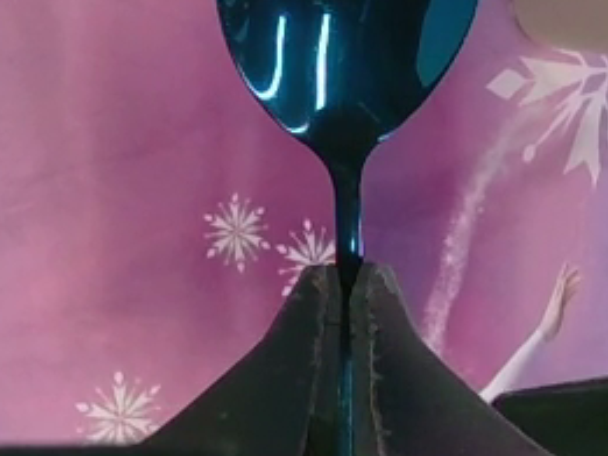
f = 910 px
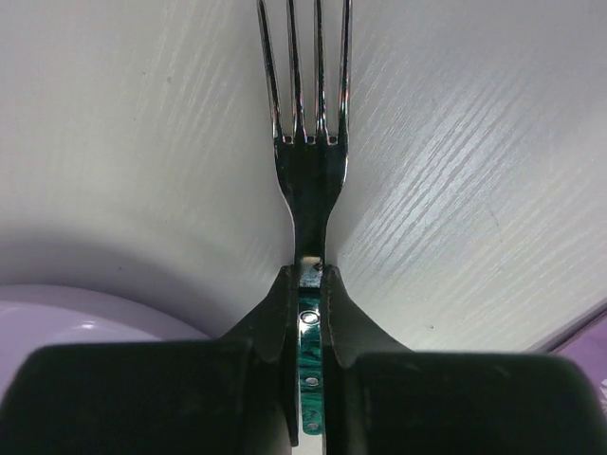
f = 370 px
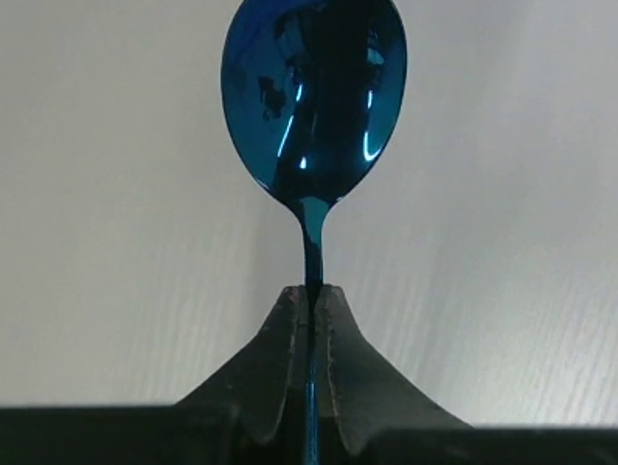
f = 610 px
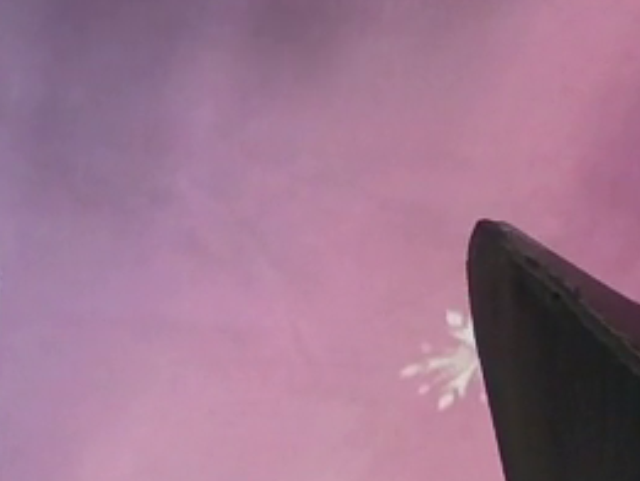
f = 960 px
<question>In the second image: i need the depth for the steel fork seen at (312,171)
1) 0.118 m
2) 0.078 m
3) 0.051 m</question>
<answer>1</answer>
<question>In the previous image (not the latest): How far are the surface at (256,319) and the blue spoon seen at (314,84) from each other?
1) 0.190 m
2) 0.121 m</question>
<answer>2</answer>
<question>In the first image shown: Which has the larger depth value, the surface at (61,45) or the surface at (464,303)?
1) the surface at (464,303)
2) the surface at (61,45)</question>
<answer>1</answer>
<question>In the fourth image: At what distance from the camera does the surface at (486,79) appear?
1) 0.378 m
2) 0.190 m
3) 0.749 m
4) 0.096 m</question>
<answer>2</answer>
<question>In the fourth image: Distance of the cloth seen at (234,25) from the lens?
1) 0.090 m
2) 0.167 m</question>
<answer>2</answer>
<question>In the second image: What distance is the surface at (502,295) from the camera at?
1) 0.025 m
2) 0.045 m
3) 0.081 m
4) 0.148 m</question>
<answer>4</answer>
